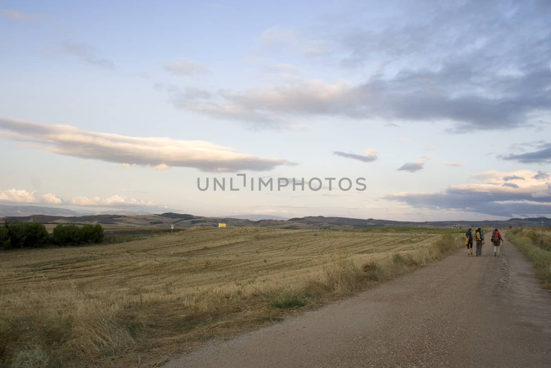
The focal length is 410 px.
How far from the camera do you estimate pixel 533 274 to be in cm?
1625

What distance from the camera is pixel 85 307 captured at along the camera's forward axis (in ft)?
30.3

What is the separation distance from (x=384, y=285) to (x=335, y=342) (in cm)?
684

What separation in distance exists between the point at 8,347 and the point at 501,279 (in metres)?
14.9

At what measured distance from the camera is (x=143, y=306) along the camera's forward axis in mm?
10833

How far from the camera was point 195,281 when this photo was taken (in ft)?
69.9

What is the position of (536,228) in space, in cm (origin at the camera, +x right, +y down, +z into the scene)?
(4017, 682, 6338)

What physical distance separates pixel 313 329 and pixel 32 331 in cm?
466

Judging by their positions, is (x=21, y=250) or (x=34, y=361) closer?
(x=34, y=361)

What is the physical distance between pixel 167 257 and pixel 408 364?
35882 mm

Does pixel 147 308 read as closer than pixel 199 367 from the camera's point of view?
No

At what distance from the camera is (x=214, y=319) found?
338 inches

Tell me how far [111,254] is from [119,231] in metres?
34.1

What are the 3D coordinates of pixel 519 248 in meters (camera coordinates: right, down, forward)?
(19.35, 5.12, 32.72)

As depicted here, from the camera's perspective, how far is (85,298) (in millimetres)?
12934

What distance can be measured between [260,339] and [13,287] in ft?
65.6

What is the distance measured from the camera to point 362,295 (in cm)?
1111

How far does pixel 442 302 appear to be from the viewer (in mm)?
10194

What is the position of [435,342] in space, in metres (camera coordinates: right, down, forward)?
(2.61, 2.58, 6.74)

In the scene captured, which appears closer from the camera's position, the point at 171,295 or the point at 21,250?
the point at 171,295

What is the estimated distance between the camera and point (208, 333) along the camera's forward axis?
7.28 m

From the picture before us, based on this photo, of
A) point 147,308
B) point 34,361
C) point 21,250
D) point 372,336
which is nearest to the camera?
point 34,361

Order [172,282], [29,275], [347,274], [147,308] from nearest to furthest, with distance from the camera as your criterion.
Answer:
1. [147,308]
2. [347,274]
3. [172,282]
4. [29,275]
